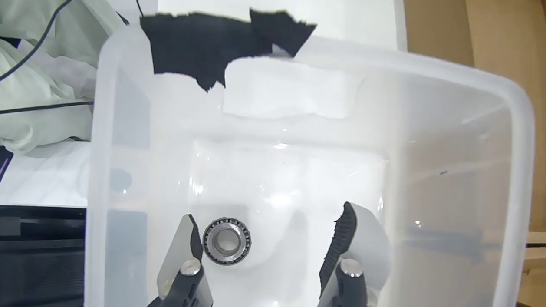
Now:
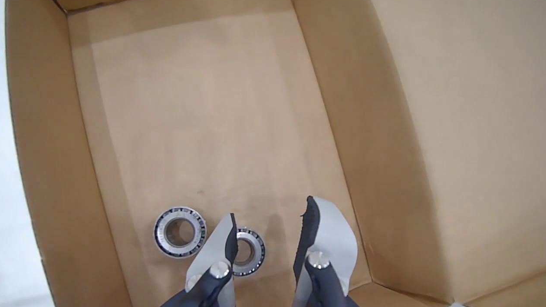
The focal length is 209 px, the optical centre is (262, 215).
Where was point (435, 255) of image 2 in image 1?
out of view
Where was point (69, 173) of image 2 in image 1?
[433, 38]
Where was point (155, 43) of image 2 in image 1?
out of view
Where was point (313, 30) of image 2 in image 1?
out of view
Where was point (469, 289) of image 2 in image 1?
out of view
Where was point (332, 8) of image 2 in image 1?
out of view
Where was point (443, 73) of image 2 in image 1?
out of view
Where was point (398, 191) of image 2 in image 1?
out of view
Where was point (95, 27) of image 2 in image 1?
out of view
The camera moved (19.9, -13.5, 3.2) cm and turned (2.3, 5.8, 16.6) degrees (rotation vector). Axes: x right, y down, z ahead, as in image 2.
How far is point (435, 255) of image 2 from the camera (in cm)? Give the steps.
In image 1: out of view, so can't triangulate
Depth ≈ 12.7 cm
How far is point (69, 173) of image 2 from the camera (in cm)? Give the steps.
In image 1: (433, 38)
Lens distortion: too large to triangulate
Depth ≈ 12.9 cm
